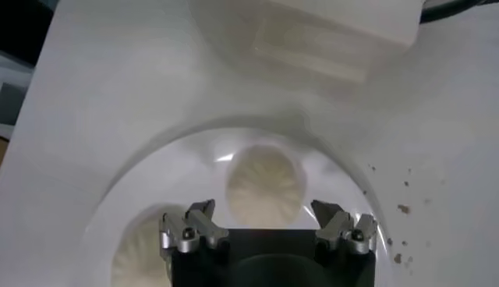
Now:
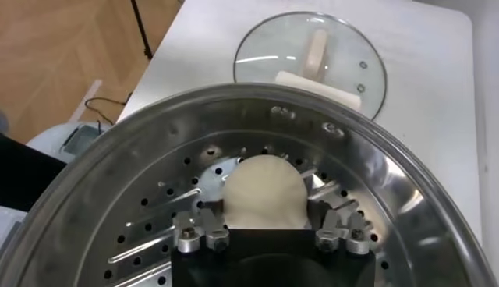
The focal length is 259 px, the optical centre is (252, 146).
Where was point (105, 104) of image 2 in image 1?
out of view
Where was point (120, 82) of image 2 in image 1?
out of view
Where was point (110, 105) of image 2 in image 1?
out of view
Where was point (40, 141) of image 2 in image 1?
out of view
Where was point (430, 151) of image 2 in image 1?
out of view
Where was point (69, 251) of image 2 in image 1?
out of view
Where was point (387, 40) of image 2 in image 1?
out of view
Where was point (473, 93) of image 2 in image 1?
out of view
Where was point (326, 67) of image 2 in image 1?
out of view
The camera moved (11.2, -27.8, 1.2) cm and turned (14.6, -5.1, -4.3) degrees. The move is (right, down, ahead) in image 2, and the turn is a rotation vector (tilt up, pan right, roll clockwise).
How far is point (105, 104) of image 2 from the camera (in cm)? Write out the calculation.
Match in image 1: out of view, so can't triangulate
Depth ~ 129.9 cm
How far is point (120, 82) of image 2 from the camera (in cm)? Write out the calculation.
Match in image 1: out of view, so can't triangulate
Depth ~ 134.8 cm
